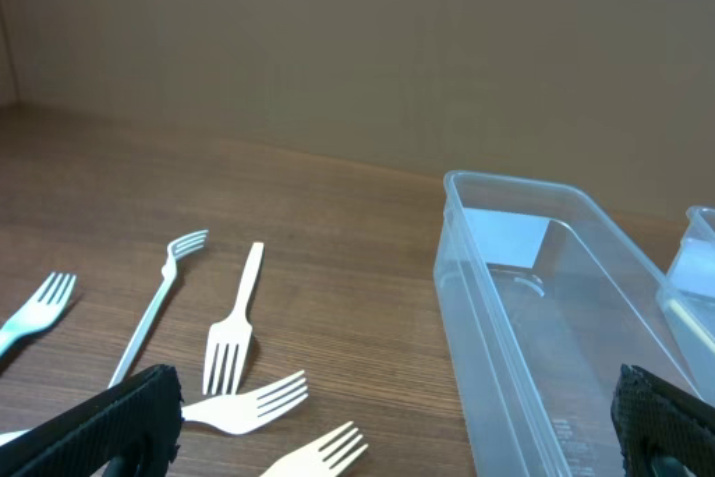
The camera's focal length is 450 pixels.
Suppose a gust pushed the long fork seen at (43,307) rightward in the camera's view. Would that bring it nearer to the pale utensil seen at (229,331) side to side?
Yes.

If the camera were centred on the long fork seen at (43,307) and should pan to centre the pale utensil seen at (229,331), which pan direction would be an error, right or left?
Left.

